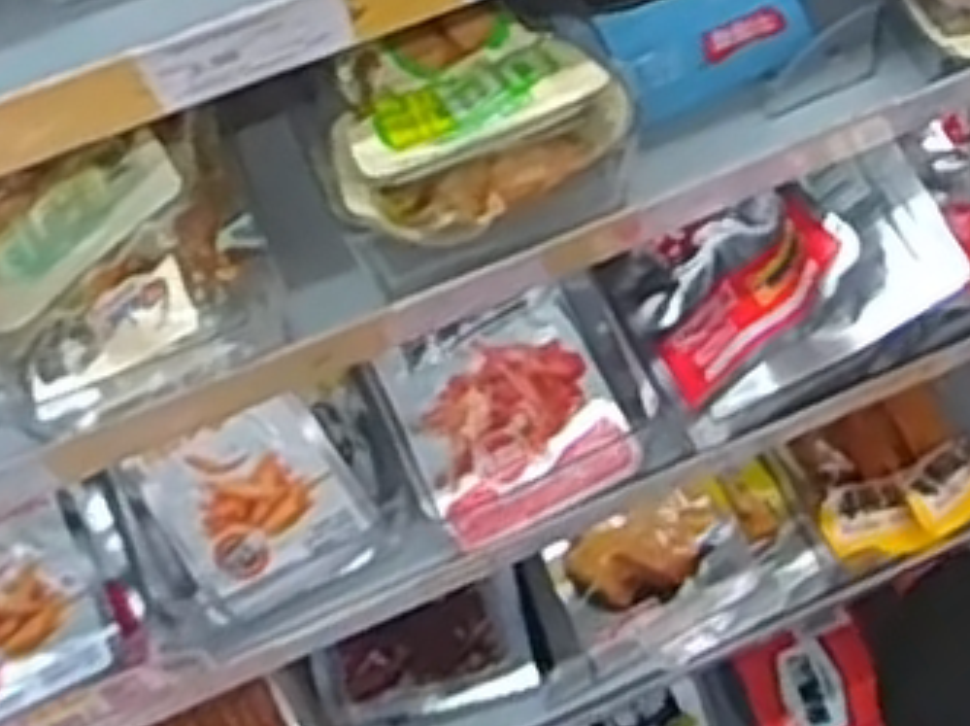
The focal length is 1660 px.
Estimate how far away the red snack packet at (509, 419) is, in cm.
63.6
